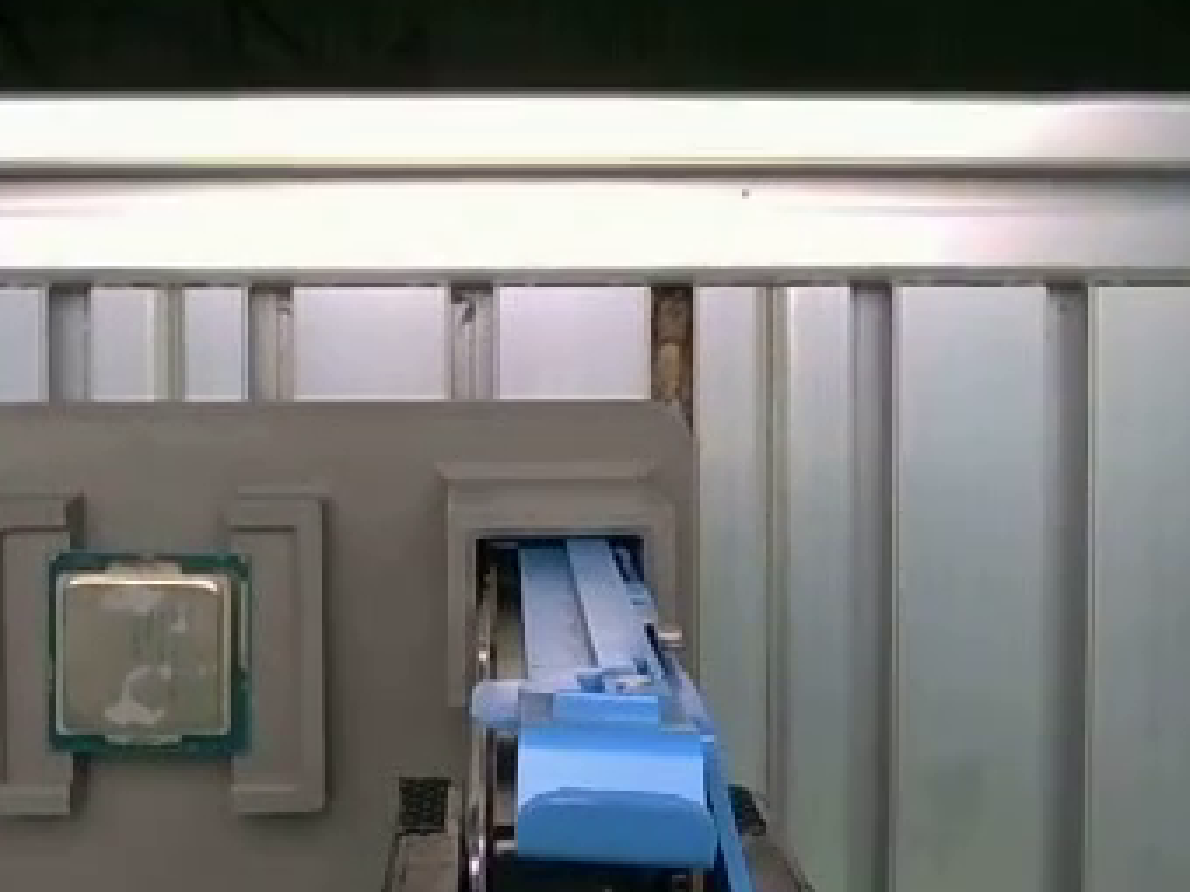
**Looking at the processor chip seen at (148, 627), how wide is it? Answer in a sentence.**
The estimated width of the processor chip seen at (148, 627) is 3.5 cm.

